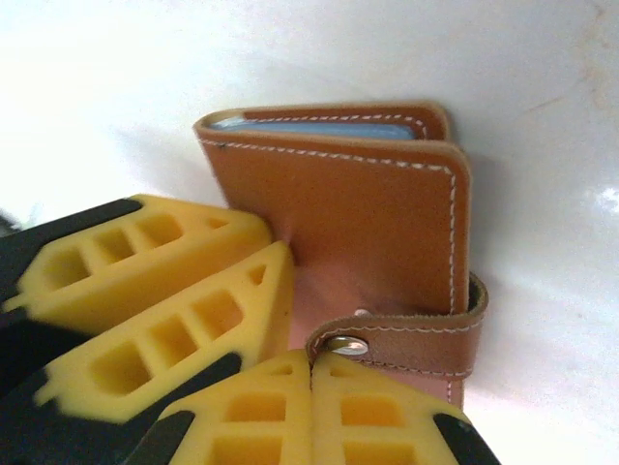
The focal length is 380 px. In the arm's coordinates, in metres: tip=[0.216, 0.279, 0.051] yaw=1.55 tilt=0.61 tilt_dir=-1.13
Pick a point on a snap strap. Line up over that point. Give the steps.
Snap strap: at (416, 339)
Where the gripper would land: (355, 307)
Error right in the image ≈ 0.020 m
Error up in the image ≈ 0.012 m, ignoring height (the point only appears below the landing spot because of the viewpoint)
Image right, in the arm's axes = (cos(yaw), sin(yaw)) = (cos(1.55), sin(1.55)) = (0.021, 1.000)
Image up, in the arm's axes = (-sin(yaw), cos(yaw)) = (-1.000, 0.021)
Move = error right × image right + error up × image up = 0.020 × (0.021, 1.000) + 0.012 × (-1.000, 0.021) = (-0.012, 0.020) m
New position = tip + move = (0.216, 0.279) + (-0.012, 0.020) = (0.204, 0.299) m
Length of the move = √((-0.012)² + 0.020²) = 0.023 m
Lined up before moving (within 0.02 m)? 0.023 ≥ 0.02, so no
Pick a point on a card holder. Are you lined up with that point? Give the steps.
Card holder: at (372, 218)
Where the gripper would land: (355, 307)
Error right in the image ≈ 0.002 m
Error up in the image ≈ 0.035 m
Image right, in the arm's axes = (cos(yaw), sin(yaw)) = (cos(1.55), sin(1.55)) = (0.021, 1.000)
Image up, in the arm's axes = (-sin(yaw), cos(yaw)) = (-1.000, 0.021)
Move = error right × image right + error up × image up = 0.002 × (0.021, 1.000) + 0.035 × (-1.000, 0.021) = (-0.035, 0.003) m
New position = tip + move = (0.216, 0.279) + (-0.035, 0.003) = (0.181, 0.282) m
Length of the move = √((-0.035)² + 0.003²) = 0.035 m
Lined up (within 0.02 m)? 0.035 ≥ 0.02, so no
